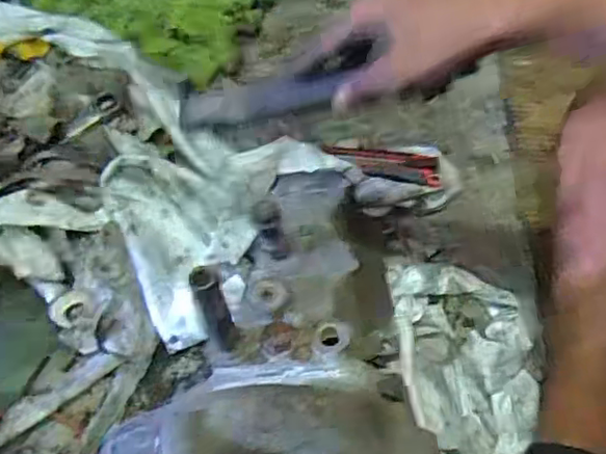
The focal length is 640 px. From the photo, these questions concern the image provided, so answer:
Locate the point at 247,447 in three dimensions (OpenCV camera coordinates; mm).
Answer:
(-29, 115, 334)

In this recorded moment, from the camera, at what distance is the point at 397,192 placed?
1.953 ft

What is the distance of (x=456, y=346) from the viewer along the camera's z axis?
1.692 feet

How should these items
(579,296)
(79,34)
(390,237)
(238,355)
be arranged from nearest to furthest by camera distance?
1. (238,355)
2. (579,296)
3. (390,237)
4. (79,34)

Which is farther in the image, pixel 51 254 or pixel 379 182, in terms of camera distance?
pixel 379 182

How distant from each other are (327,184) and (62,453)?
11.31 inches

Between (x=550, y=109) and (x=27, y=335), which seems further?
(x=550, y=109)

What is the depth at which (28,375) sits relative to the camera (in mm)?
500

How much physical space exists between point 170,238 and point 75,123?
0.15m

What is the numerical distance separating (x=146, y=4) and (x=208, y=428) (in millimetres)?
525

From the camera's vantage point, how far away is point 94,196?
0.56 metres

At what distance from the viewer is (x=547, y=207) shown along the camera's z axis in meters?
0.60

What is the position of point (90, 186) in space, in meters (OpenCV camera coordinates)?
(-0.188, -0.036, 0.563)

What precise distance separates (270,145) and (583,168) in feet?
0.91

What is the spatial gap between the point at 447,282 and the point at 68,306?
318 mm

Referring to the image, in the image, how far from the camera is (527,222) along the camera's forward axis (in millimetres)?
597

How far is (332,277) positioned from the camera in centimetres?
44.9

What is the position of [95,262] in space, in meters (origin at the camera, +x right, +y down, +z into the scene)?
(-0.176, 0.030, 0.537)

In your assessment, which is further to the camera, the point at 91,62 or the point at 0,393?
the point at 91,62

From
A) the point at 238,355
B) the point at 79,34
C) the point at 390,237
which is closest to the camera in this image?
the point at 238,355

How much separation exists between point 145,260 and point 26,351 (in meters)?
0.12

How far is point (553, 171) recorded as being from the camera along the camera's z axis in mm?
627

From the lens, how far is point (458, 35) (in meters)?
0.39
